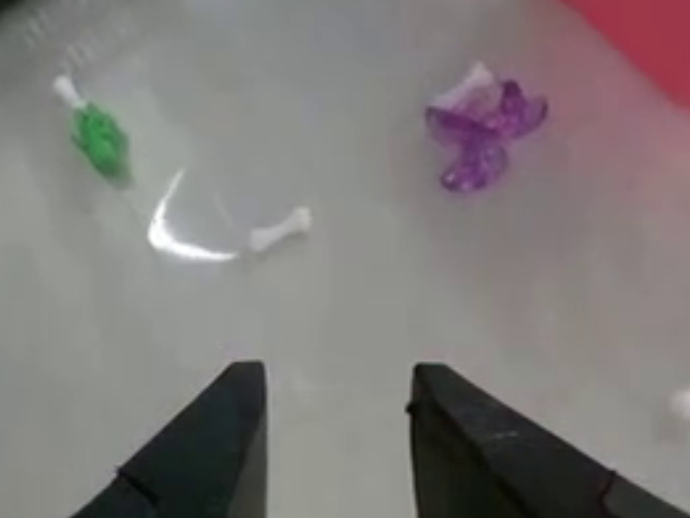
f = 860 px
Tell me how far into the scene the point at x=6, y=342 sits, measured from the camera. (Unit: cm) Roughly 32.4 cm.
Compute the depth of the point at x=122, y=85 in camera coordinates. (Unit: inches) Roughly 14.5 in.
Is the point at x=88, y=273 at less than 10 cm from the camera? No.
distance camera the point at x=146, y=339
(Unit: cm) Roughly 30.8 cm.
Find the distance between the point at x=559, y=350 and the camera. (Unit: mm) Roughly 270 mm.
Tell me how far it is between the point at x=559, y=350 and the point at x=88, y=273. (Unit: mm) Roughly 176 mm.
